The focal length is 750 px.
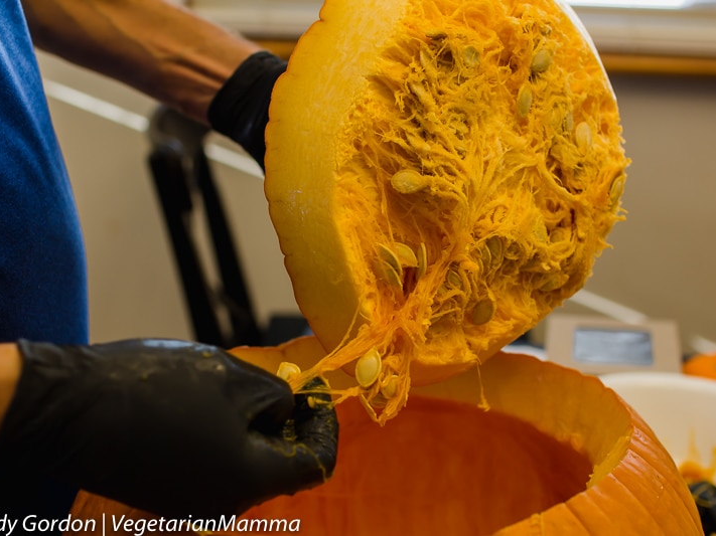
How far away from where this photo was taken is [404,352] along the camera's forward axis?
22.4 inches

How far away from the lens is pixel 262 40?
2.02m

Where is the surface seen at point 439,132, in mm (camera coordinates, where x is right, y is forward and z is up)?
(62, 568, 103)

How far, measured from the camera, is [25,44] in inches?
30.8

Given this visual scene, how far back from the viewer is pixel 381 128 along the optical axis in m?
0.56

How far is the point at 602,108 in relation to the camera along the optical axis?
68 cm

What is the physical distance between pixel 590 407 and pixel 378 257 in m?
0.25

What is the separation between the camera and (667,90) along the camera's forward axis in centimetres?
191

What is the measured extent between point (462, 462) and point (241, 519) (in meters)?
0.25

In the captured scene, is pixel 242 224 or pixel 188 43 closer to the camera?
pixel 188 43

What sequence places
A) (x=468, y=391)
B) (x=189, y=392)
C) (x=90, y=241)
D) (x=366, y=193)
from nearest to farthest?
(x=189, y=392), (x=366, y=193), (x=468, y=391), (x=90, y=241)

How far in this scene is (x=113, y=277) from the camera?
7.36ft

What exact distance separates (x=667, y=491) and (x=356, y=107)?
1.23 ft

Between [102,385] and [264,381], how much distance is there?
0.10m

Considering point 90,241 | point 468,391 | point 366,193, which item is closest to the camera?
point 366,193

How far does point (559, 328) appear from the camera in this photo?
4.36 ft

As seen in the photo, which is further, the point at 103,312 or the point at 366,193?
the point at 103,312

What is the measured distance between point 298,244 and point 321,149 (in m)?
0.07

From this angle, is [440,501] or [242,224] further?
[242,224]

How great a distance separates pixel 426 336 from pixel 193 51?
0.52 m

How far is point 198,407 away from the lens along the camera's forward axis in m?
0.45

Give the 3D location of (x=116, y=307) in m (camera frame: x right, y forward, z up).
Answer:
(-0.74, 2.27, -0.12)

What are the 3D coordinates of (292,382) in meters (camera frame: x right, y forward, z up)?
(-0.05, 0.52, -0.08)
